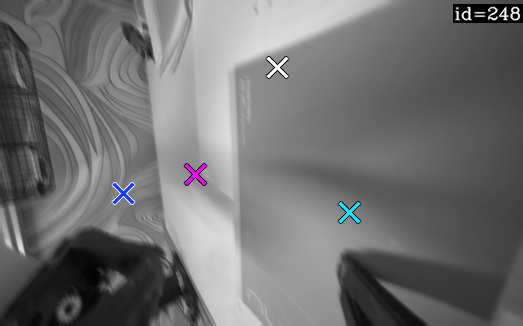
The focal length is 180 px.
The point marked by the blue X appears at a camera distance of 65.2 cm.
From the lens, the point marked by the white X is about 11.6 cm away.
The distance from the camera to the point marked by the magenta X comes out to 30.4 cm.
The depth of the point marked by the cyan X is 9.3 cm.
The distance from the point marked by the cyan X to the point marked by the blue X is 76.3 cm.
